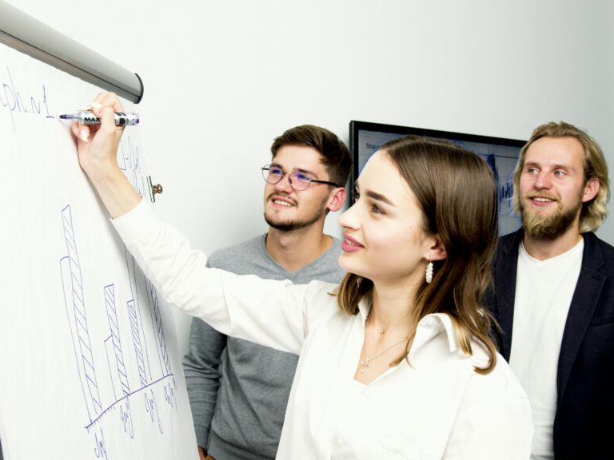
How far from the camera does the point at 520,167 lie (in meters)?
2.21

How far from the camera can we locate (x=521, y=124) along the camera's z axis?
2888 millimetres

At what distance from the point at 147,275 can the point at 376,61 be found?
1.53 m

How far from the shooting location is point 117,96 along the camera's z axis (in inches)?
44.3

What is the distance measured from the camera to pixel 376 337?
4.09 ft

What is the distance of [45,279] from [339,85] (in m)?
1.59

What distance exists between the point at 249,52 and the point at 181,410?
120cm

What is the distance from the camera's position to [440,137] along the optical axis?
2504mm

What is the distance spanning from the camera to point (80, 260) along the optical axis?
924 millimetres

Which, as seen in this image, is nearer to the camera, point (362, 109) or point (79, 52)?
point (79, 52)

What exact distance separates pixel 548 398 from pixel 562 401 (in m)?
0.05

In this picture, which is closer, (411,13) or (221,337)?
(221,337)

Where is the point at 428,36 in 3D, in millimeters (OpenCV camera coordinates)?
(495, -792, 2519)

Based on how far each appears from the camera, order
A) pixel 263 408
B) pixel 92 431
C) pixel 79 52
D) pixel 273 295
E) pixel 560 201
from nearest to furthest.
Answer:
pixel 92 431 → pixel 79 52 → pixel 273 295 → pixel 263 408 → pixel 560 201

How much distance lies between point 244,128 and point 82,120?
1.06 metres

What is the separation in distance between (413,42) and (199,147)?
1.07 meters

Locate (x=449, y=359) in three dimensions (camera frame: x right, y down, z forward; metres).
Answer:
(0.26, 0.24, 1.12)

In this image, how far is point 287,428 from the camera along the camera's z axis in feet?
3.89

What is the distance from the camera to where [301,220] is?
1.76 meters

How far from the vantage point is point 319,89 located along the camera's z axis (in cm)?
217

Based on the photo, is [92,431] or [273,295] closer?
[92,431]

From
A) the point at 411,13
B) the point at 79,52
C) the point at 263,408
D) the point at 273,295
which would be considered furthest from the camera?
the point at 411,13

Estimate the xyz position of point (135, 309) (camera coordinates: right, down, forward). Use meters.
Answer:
(-0.30, 0.14, 1.09)
